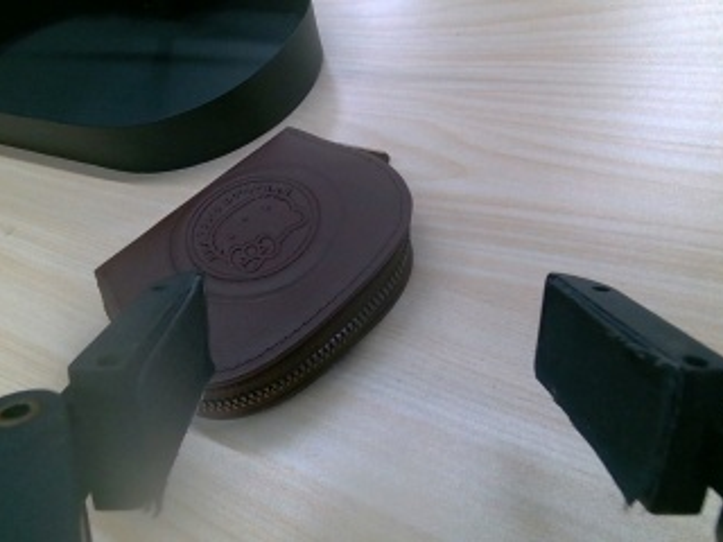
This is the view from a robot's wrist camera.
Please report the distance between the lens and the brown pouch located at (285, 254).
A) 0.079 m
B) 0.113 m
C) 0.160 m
C) 0.160 m
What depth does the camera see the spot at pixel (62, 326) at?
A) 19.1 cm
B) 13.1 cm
A) 19.1 cm
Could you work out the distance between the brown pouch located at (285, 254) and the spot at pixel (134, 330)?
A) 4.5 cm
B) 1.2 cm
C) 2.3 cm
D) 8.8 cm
D) 8.8 cm
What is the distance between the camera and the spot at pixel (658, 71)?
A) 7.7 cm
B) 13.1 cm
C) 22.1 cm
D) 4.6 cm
C) 22.1 cm
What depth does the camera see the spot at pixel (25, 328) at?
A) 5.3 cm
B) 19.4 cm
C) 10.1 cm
B) 19.4 cm
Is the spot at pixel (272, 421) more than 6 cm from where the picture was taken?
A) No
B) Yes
B) Yes
